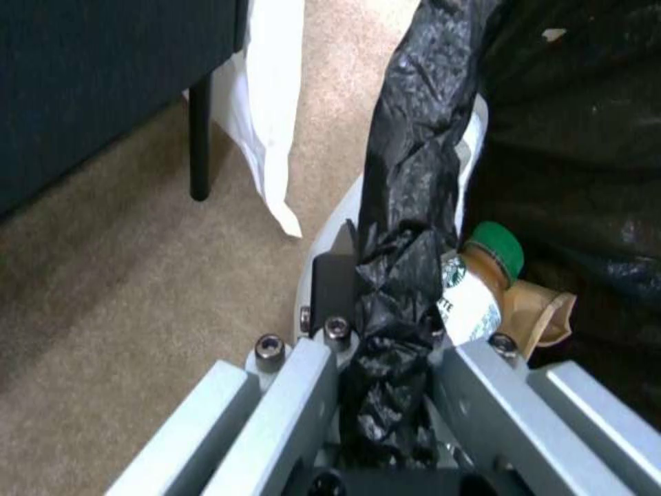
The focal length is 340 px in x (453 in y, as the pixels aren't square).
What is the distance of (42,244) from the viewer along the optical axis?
39.8cm

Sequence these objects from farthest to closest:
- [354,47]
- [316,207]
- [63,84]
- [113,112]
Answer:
[354,47], [316,207], [113,112], [63,84]

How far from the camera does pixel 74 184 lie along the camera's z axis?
1.429ft

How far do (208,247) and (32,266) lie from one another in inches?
7.71

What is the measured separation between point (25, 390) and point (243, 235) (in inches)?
10.57

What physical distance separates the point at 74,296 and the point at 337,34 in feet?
2.054

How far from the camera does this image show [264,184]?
43.5 centimetres

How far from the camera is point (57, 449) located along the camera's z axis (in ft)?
1.106

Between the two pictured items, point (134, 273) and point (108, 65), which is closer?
point (108, 65)

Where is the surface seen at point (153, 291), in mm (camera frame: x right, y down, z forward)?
(-222, 42, 423)

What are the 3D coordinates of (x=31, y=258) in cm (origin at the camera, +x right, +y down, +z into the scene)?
(-34.9, 1.0, 39.0)

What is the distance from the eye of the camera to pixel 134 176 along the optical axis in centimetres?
46.7

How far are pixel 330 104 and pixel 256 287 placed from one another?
32.4 cm

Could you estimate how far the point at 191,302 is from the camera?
43.4 centimetres

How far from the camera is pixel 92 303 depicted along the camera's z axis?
0.395 meters

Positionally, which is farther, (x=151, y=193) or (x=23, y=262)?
(x=151, y=193)

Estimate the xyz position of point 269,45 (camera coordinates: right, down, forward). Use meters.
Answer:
(-0.068, -0.171, 0.377)

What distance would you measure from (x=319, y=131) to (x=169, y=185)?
0.266 metres

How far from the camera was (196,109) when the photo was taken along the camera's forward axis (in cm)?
38.5

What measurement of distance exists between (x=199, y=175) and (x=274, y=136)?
0.115 metres

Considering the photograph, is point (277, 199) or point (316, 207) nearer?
point (277, 199)

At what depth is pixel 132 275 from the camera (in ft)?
1.381

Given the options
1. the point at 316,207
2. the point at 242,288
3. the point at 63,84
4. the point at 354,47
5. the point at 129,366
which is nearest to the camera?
the point at 63,84
